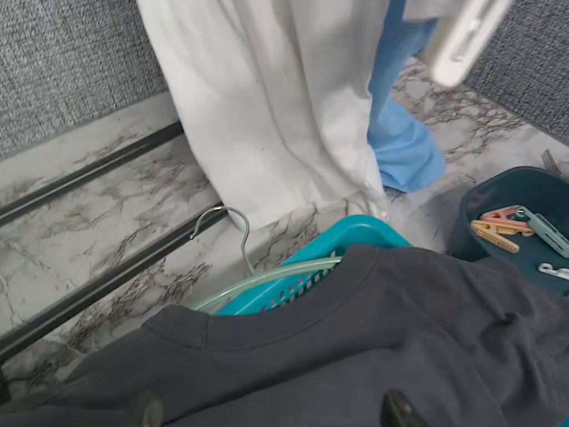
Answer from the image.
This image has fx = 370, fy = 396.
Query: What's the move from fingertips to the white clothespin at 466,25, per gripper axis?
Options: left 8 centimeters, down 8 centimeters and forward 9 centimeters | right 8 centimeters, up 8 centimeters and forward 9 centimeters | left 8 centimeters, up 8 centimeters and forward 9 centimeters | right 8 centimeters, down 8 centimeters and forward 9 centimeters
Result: right 8 centimeters, up 8 centimeters and forward 9 centimeters
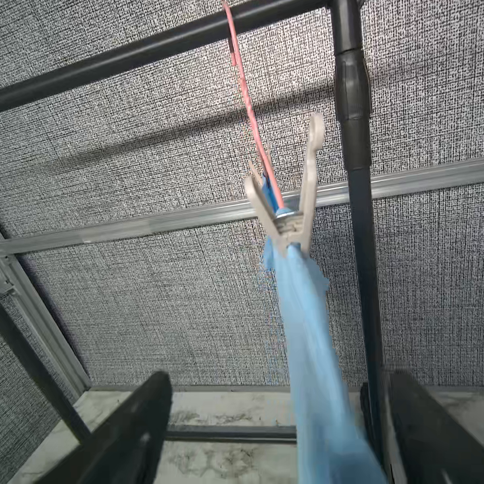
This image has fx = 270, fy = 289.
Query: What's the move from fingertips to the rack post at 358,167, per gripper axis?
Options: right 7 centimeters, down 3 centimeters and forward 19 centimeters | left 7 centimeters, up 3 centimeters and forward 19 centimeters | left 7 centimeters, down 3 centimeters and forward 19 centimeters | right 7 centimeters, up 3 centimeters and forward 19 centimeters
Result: right 7 centimeters, up 3 centimeters and forward 19 centimeters
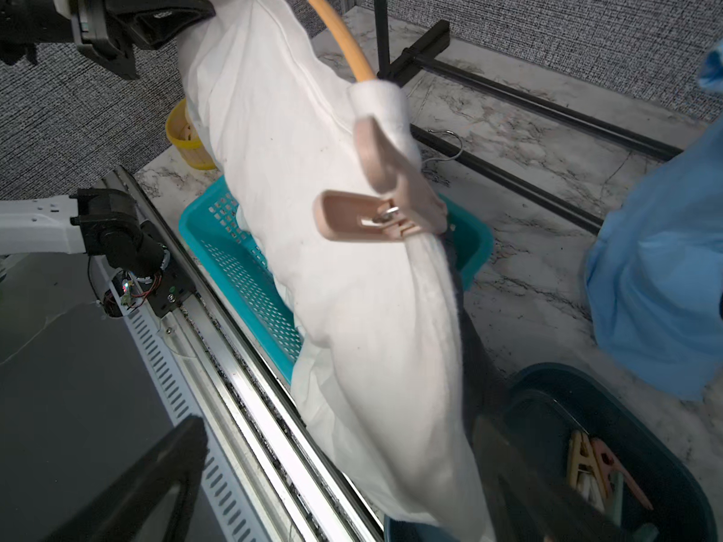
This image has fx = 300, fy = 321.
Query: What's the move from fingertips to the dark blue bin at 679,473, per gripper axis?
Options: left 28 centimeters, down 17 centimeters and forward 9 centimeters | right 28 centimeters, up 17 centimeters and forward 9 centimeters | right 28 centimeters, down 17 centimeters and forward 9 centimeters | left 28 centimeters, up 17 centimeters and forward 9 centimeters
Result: right 28 centimeters, down 17 centimeters and forward 9 centimeters
